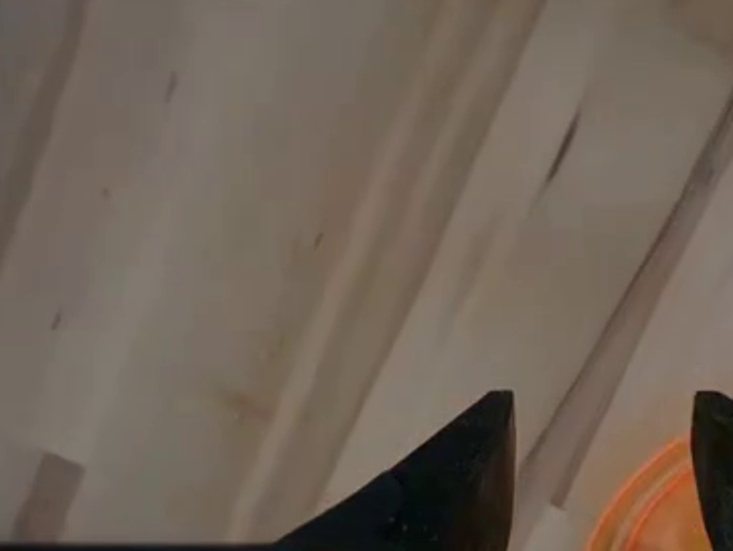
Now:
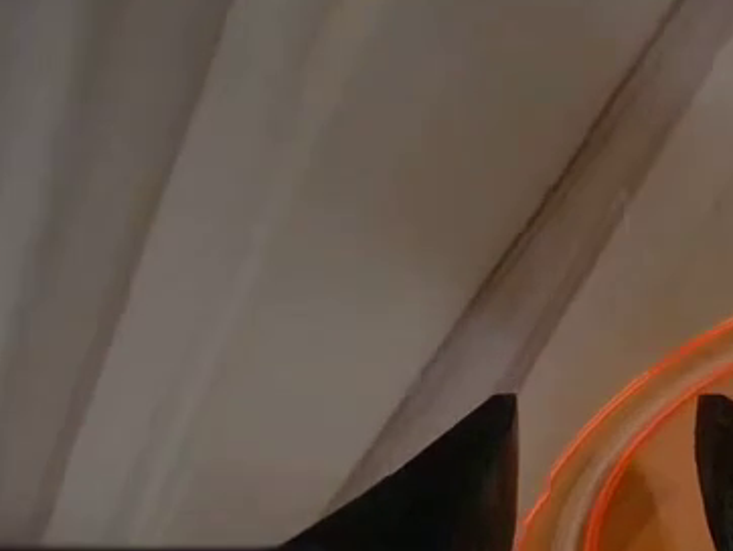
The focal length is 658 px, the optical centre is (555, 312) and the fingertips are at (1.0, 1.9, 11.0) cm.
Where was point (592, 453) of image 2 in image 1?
[616, 527]
